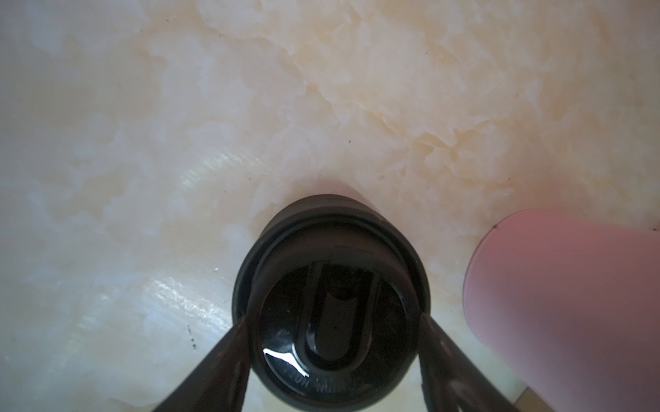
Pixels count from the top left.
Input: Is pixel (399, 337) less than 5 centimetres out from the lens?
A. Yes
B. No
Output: B
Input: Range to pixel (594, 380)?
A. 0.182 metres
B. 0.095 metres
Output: B
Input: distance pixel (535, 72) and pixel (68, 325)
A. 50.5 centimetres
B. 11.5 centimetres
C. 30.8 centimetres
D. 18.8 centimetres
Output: C
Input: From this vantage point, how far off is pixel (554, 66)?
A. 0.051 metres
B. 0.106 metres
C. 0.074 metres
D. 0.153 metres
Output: D
